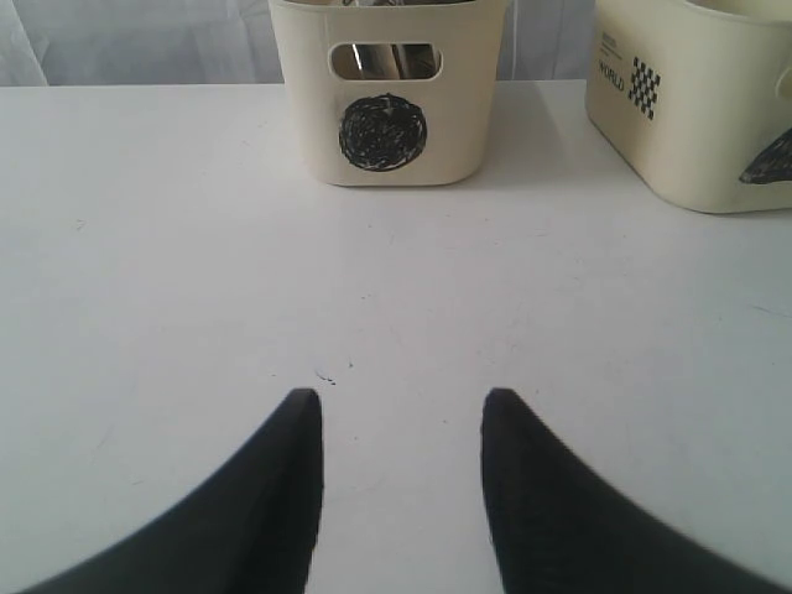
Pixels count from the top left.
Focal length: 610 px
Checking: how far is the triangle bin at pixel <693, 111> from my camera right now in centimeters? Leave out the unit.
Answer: 41.6
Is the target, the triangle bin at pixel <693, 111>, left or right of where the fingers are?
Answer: right
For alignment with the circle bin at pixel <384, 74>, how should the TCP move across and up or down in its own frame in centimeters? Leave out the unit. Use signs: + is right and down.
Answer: -0.9, -4.9
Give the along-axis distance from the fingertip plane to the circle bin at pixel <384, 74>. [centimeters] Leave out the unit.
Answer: 36.4
